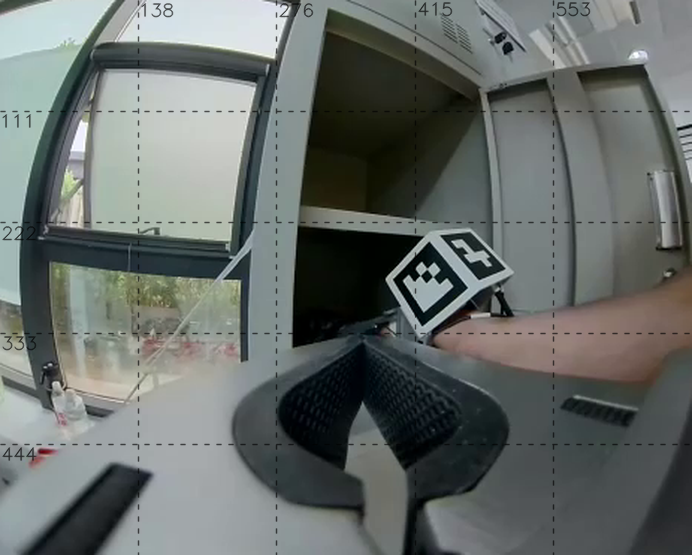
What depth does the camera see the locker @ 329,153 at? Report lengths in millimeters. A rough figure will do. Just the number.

568

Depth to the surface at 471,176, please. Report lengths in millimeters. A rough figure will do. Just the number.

296

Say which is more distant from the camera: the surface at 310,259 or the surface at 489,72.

surface at 310,259

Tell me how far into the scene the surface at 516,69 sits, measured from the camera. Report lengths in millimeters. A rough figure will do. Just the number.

280

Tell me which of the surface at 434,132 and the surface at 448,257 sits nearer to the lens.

surface at 448,257

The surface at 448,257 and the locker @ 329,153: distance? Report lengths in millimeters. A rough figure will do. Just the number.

543

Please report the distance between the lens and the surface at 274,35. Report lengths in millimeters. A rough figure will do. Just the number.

704

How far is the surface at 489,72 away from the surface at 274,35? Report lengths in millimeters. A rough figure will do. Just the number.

1149

